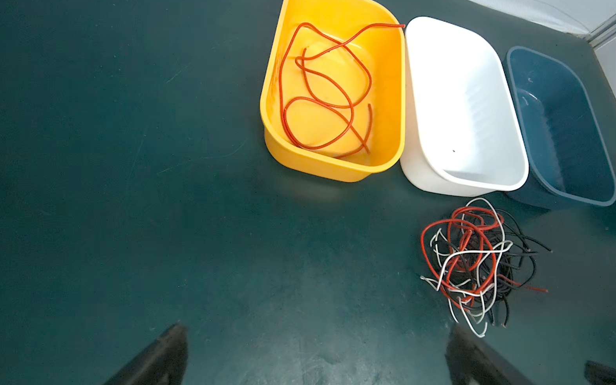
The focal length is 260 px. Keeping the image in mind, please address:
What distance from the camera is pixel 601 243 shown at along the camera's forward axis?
417 millimetres

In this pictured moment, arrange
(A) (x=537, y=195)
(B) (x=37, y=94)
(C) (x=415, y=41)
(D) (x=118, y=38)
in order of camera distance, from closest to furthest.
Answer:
(B) (x=37, y=94) < (D) (x=118, y=38) < (A) (x=537, y=195) < (C) (x=415, y=41)

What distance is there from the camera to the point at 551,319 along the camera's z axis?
0.35m

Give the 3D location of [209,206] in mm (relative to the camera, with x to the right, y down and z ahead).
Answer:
(-105, 14, 287)

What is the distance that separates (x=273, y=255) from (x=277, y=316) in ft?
0.19

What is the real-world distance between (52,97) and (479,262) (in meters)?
0.50

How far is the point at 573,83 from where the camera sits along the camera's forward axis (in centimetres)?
43.6

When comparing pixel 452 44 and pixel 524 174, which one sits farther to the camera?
pixel 452 44

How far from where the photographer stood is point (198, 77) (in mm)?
331

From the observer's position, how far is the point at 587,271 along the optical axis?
1.282 feet

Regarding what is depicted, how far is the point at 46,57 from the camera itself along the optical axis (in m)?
0.29

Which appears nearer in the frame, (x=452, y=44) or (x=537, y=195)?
(x=537, y=195)

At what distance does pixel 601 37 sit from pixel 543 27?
192mm

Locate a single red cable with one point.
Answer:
(322, 91)

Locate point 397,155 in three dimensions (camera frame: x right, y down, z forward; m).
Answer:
(0.099, -0.038, 0.287)

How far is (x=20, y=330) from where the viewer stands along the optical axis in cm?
22.0

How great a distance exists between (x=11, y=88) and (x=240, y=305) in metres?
0.31

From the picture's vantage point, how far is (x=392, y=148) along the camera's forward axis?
0.30 metres
